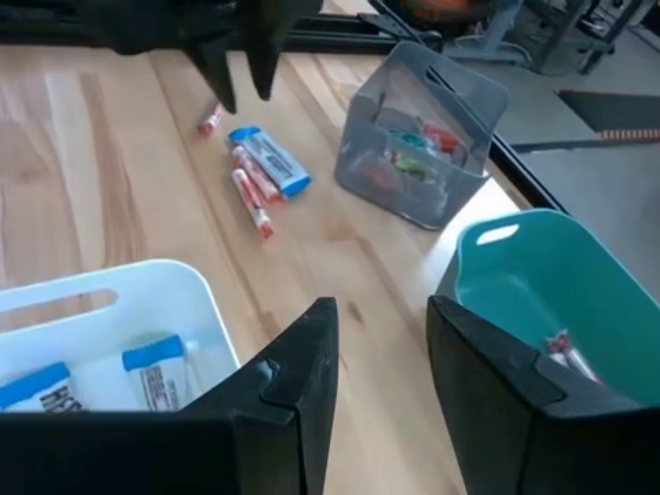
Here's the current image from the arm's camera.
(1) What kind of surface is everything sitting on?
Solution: A light wooden tabletop.
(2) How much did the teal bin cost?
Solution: I can't tell what it cost from the photo.
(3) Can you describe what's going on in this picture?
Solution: Dark gripper jaws reach over a wooden table that holds a white bin, a teal bin and a translucent grey bin, each with small packaged items inside. A few red-and-white wrapped sticks and a blue-and-white packet lie loose on the table. Behind it is a grey floor with some equipment.
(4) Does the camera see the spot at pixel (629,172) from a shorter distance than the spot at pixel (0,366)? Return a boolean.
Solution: false
